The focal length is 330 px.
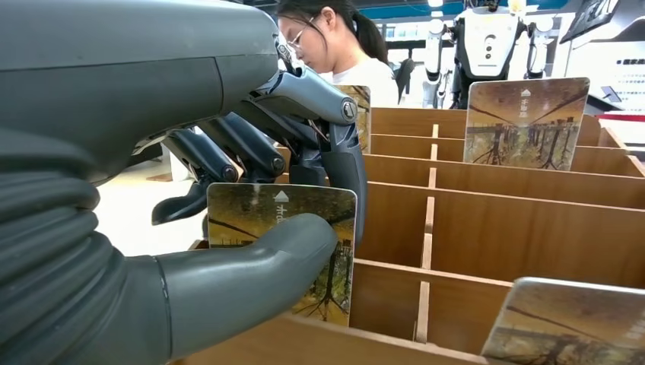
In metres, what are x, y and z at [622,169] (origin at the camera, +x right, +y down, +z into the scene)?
(0.155, -0.009, 0.168)

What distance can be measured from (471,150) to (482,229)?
49mm

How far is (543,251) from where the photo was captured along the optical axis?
0.15 meters

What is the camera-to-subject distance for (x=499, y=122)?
17.5 centimetres

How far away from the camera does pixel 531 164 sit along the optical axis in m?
0.17

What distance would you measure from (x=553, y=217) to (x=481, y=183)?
37mm

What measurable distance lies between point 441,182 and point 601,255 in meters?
0.08

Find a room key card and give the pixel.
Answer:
[312,203]

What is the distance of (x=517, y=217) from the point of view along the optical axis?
15.1 centimetres

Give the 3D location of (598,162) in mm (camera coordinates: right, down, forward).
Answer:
(145, -12, 172)

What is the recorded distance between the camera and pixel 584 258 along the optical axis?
0.15 metres

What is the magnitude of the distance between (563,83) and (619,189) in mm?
56

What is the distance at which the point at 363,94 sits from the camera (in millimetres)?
198

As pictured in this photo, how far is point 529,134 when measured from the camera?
17.1cm

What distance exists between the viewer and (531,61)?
172.7 cm
